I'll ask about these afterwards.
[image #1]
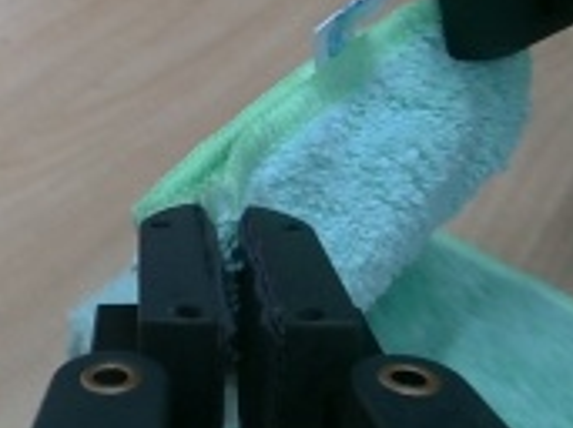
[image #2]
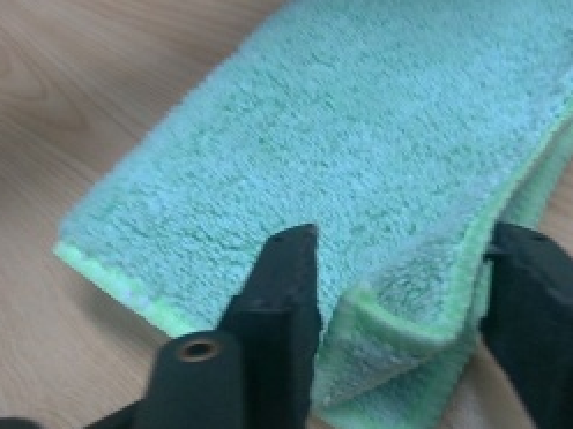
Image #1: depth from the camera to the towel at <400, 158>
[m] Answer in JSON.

{"result_m": 0.146}

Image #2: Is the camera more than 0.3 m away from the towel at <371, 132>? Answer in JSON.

{"result": false}

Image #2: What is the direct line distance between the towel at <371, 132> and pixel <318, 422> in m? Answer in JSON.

{"result_m": 0.098}

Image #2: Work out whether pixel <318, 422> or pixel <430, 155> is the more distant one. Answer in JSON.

{"result": "pixel <430, 155>"}

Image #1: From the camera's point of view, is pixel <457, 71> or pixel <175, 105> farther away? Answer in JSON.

{"result": "pixel <175, 105>"}

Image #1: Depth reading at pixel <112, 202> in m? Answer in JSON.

{"result_m": 0.237}

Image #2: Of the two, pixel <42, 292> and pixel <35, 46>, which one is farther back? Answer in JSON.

{"result": "pixel <35, 46>"}

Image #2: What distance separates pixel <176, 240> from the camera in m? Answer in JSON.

{"result_m": 0.159}

